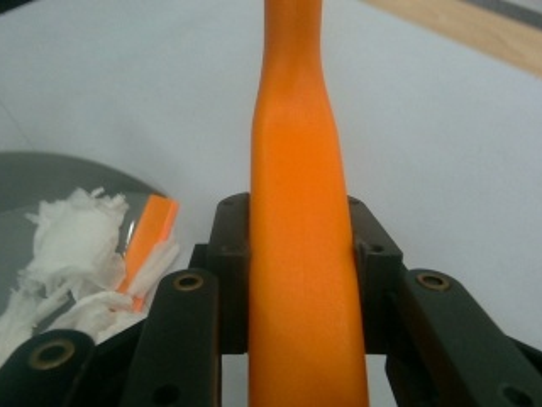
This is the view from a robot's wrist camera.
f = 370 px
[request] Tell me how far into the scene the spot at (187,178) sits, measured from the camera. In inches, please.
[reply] 8.7 inches.
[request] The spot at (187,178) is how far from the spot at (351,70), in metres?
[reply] 0.150 metres.
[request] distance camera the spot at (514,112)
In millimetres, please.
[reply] 253 millimetres.
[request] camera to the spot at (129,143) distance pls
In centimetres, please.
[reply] 23.8 centimetres.
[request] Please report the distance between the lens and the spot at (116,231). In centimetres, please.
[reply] 20.0 centimetres.
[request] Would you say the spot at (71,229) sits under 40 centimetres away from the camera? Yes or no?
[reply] Yes.
